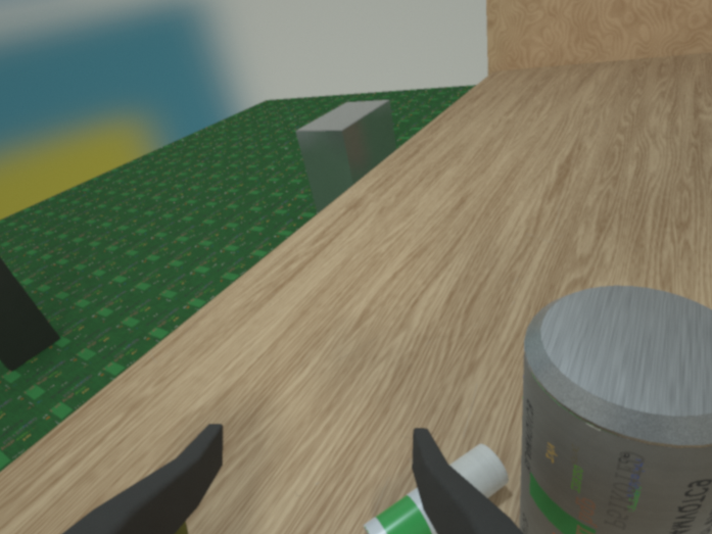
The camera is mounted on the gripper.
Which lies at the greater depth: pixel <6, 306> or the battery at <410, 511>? pixel <6, 306>
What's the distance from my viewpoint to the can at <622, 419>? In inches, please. 4
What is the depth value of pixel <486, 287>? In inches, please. 14
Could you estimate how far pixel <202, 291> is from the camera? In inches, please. 82
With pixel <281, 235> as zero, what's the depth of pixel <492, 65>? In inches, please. -57
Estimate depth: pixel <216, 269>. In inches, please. 88
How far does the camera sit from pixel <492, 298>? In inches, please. 13
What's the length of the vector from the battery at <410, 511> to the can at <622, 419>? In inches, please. 5
